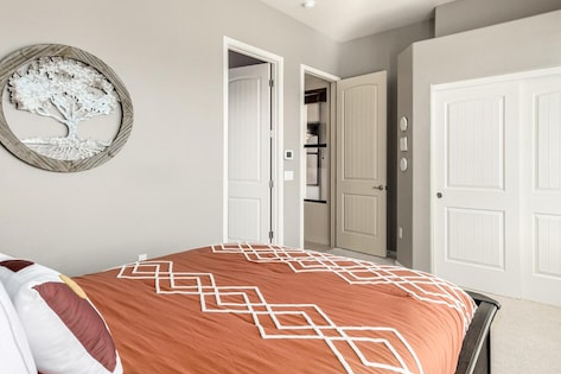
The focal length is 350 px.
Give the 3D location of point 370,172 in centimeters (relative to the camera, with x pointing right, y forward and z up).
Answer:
(114, 434, 19)

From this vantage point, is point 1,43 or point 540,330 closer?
point 1,43

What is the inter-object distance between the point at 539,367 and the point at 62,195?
120 inches

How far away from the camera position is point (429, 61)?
3.39 meters

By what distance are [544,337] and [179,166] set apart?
293 centimetres

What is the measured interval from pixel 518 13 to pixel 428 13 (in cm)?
91

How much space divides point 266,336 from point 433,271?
2963 mm

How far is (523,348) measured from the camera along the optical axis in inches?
88.2

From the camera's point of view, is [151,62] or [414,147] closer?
[151,62]

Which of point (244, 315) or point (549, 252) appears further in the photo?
point (549, 252)

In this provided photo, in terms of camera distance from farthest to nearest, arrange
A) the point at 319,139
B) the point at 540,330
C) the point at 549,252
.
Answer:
the point at 319,139 > the point at 549,252 > the point at 540,330

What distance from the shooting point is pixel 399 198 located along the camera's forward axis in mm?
3948

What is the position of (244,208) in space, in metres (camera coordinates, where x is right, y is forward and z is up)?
(-0.40, 3.99, -0.23)

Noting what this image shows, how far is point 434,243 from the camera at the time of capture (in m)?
3.51

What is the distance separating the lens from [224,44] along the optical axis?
3.14 m

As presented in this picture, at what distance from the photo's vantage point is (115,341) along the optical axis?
3.55 feet

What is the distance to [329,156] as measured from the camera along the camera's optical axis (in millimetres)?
4812

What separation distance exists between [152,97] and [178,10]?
78 cm

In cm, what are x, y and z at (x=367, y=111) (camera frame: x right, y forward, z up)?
(110, 431, 97)

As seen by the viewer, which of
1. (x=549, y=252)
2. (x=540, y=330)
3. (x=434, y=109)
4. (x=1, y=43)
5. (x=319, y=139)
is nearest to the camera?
(x=1, y=43)

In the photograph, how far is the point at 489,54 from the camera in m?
3.04

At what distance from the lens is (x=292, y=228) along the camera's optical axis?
4016 millimetres

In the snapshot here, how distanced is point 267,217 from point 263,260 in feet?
6.51
